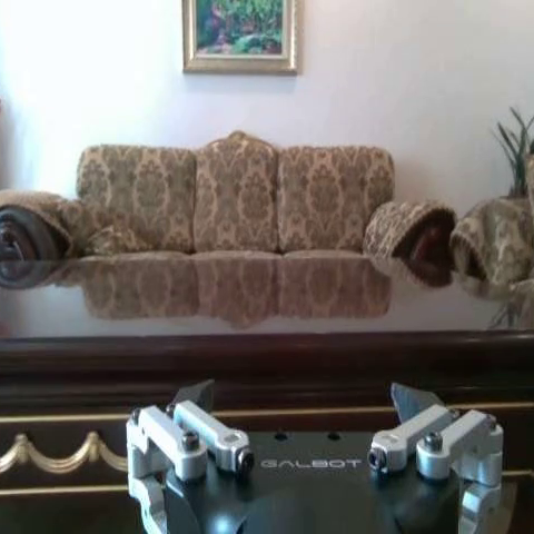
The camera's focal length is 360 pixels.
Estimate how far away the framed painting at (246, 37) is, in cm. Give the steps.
Physical span ≈ 79.7 cm
Opposite edges: (184, 37), (297, 37)
Span in pixels = 297 - 184 = 113 px
Depth = focal length · physical span / span in pixels = 360 · 79.7 / 113 = 253.9 cm
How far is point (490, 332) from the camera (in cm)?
58.5
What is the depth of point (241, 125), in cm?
260.8
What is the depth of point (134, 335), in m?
0.558
